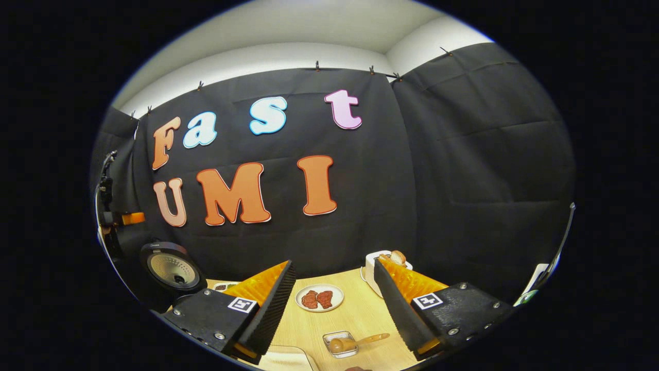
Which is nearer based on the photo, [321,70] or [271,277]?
[271,277]

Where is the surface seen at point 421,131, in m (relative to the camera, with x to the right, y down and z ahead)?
(0.511, -0.366, 0.782)

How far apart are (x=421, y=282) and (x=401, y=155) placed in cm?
88.7

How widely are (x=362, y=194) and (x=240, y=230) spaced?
0.65 meters

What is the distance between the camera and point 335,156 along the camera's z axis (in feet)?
2.54

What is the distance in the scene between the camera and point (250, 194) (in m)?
0.69

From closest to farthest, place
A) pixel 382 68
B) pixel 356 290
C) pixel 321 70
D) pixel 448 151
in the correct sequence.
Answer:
pixel 356 290
pixel 448 151
pixel 321 70
pixel 382 68

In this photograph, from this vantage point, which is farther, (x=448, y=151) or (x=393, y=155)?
(x=393, y=155)

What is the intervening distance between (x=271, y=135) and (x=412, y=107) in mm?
829

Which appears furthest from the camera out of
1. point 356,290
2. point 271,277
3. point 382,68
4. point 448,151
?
point 382,68

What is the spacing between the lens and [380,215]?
84.3 centimetres

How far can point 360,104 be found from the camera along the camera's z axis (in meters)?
0.80

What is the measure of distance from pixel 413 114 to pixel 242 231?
1193 mm

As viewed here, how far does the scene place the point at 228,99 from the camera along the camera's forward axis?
2.052ft

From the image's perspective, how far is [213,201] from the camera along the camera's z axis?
25.50 inches

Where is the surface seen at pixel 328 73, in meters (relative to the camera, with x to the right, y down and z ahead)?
(-0.019, -0.760, 0.741)

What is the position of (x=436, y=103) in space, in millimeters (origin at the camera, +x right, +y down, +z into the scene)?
(573, -527, 644)

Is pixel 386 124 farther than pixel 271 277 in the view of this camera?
Yes

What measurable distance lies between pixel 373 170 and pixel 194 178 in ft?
3.06

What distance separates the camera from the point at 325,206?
30.59 inches

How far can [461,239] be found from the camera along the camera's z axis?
59.3 centimetres

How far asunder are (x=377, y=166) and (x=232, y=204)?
29.54 inches

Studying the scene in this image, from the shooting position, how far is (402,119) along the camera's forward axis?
2.901 feet
